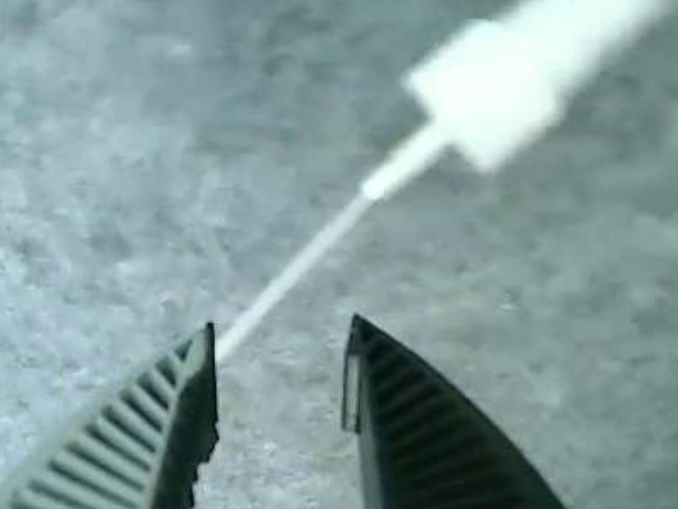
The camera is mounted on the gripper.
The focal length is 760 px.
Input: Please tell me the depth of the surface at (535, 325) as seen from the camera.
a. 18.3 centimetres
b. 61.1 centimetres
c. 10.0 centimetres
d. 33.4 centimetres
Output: a. 18.3 centimetres
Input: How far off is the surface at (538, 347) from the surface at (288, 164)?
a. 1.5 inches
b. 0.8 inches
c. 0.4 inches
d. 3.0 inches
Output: d. 3.0 inches
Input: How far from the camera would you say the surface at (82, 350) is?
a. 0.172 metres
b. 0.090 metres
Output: a. 0.172 metres
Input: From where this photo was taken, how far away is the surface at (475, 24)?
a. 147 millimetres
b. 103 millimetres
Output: a. 147 millimetres
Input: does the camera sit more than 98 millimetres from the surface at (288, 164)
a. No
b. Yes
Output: b. Yes
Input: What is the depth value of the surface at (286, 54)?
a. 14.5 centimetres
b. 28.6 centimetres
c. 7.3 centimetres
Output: a. 14.5 centimetres
